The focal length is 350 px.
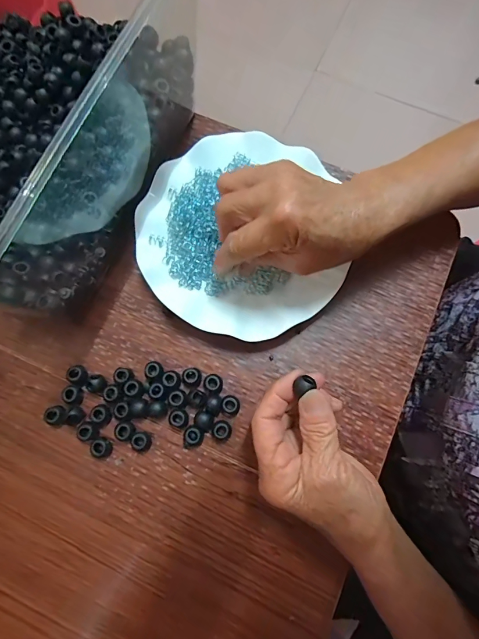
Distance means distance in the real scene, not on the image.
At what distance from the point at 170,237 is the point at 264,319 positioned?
0.356ft

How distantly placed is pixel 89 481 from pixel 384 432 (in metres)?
0.238

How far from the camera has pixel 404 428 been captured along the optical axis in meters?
0.336

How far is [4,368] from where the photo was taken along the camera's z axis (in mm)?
297

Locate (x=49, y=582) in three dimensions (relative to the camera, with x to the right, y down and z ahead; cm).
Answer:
(-14.1, 19.4, 26.2)

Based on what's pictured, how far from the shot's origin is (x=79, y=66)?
1.037 feet

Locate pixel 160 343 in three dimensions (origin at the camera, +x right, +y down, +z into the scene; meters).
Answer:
(-0.068, 0.021, 0.305)

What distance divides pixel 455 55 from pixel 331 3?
82.8cm

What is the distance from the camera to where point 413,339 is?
0.303 m

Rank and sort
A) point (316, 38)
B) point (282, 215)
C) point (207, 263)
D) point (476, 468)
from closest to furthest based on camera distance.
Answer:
point (282, 215)
point (476, 468)
point (207, 263)
point (316, 38)

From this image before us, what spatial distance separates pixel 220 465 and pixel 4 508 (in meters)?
0.170

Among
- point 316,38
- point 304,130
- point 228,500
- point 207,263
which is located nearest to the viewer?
point 228,500

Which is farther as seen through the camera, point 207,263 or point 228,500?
point 207,263

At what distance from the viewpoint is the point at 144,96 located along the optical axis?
297 millimetres

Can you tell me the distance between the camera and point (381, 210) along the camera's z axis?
0.237 metres

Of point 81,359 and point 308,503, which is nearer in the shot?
point 308,503

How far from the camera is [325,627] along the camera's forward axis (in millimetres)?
257

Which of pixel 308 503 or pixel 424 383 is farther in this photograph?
pixel 424 383

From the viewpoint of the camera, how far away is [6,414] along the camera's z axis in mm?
289

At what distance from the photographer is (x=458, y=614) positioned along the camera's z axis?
0.230m

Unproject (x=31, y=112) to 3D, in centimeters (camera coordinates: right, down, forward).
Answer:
(-19.2, -19.1, 32.7)

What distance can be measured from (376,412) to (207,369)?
14.4 cm

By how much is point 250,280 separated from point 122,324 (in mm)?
118
